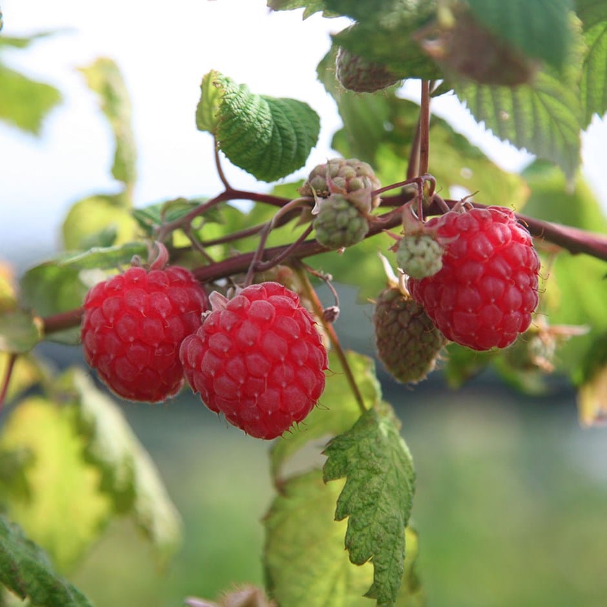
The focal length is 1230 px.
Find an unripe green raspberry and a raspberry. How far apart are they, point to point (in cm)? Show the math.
Unripe green raspberry: at (405, 337), depth ~ 17.5 cm
Raspberry: at (258, 361), depth ~ 15.9 cm
Difference in the image plane ~ 2.1 cm
Depth difference = 17.5 - 15.9 = 1.6 cm
Total distance = sqrt(difference in the image plane**2 + depth difference**2) = sqrt(2.1**2 + 1.6**2) = 2.6 cm
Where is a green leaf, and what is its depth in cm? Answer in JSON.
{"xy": [121, 463], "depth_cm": 24.9}
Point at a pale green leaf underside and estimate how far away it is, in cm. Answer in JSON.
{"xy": [115, 114], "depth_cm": 25.0}
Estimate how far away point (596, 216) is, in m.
0.271
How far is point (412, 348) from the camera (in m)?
0.176
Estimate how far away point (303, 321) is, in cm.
16.3
